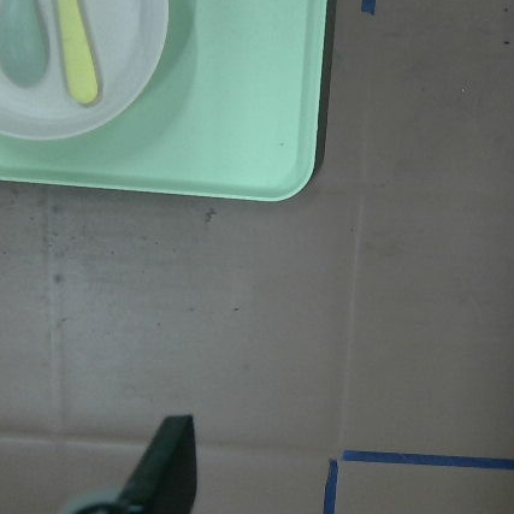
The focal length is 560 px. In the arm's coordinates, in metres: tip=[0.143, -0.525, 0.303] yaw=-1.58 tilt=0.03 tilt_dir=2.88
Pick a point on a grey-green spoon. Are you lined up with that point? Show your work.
Grey-green spoon: pixel (22, 35)
Where the gripper would land: (339, 251)
Offset right in the picture ≈ -0.241 m
Offset up in the picture ≈ 0.173 m
Picture right, in the arm's axes = (cos(yaw), sin(yaw)) = (cos(-1.58), sin(-1.58)) = (-0.009, -1.000)
Picture up, in the arm's axes = (-sin(yaw), cos(yaw)) = (1.000, -0.009)
Move = offset right × picture right + offset up × picture up = -0.241 × (-0.009, -1.000) + 0.173 × (1.000, -0.009) = (0.175, 0.239) m
Goal = tip + move = (0.143, -0.525) + (0.175, 0.239) = (0.318, -0.286) m
Distance to move = √(0.175² + 0.239²) = 0.296 m
Lined up (within 0.02 m)? 0.296 ≥ 0.02, so no
